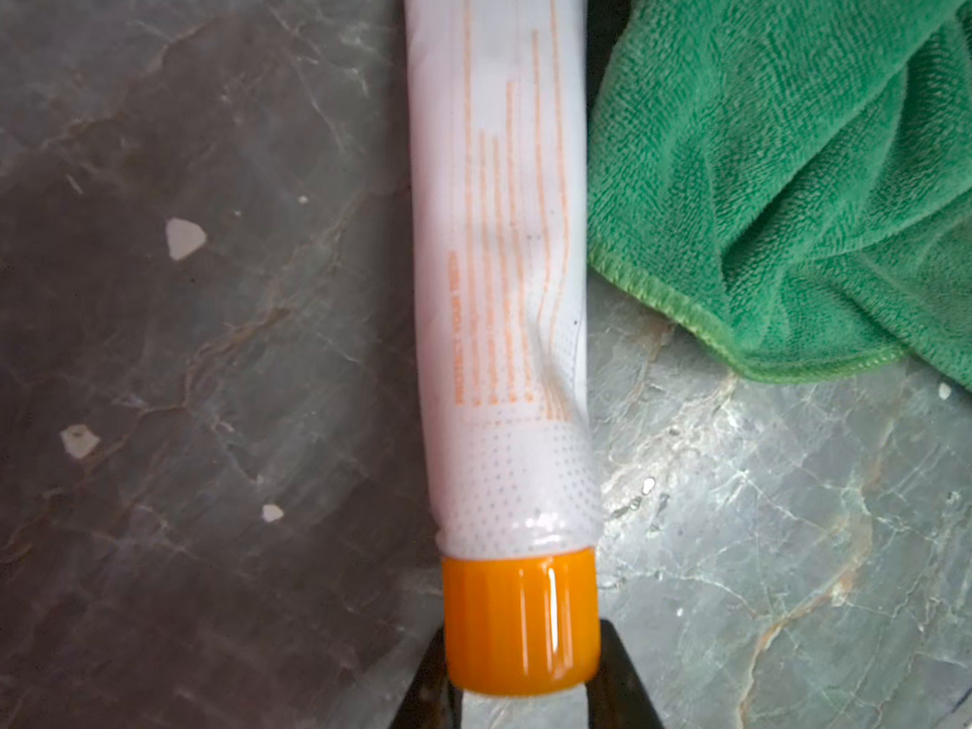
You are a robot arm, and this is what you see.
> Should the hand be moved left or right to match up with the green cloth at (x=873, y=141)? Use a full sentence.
For alignment with the green cloth at (x=873, y=141), the direction of travel is right.
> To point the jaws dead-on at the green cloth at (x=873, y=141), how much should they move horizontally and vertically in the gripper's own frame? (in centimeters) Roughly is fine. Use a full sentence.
To line the gripper up with the green cloth at (x=873, y=141) in its own frame, it should move 9 cm right and 9 cm up.
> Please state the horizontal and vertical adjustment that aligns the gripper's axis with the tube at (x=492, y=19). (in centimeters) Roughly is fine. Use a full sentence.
In the gripper's own frame, pointing the fingers straight at the tube at (x=492, y=19) calls for a shift of 1 cm left and 11 cm up.
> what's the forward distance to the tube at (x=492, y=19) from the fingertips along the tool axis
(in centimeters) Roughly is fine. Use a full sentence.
Moving straight along its axis, the tool tip reaches the level of the tube at (x=492, y=19) after 6 cm.
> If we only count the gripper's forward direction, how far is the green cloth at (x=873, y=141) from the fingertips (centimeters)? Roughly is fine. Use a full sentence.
The forward offset of the green cloth at (x=873, y=141) from the gripper's fingertips along the tool axis is 7 cm.
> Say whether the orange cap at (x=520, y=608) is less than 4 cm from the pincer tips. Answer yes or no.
yes
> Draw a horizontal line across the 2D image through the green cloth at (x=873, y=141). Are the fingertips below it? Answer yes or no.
Yes.
